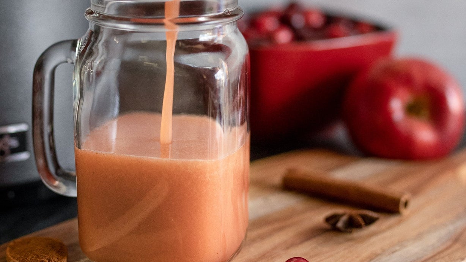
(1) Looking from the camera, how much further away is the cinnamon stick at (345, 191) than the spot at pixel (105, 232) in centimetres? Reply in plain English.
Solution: The cinnamon stick at (345, 191) is farther from the camera than the spot at pixel (105, 232) by 9.0 centimetres.
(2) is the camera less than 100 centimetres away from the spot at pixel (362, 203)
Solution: Yep.
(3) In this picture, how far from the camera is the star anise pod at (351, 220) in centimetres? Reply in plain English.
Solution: From where the picture was taken, the star anise pod at (351, 220) is about 50.0 centimetres away.
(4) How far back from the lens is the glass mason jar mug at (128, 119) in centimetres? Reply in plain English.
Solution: The glass mason jar mug at (128, 119) appears at a camera distance of 45.4 centimetres.
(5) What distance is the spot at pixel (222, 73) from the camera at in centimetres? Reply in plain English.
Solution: Relative to the camera, the spot at pixel (222, 73) sits at a depth of 44.7 centimetres.
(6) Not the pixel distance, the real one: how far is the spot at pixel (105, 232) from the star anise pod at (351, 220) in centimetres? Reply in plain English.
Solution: The distance separating the spot at pixel (105, 232) and the star anise pod at (351, 220) is roughly 12.6 centimetres.
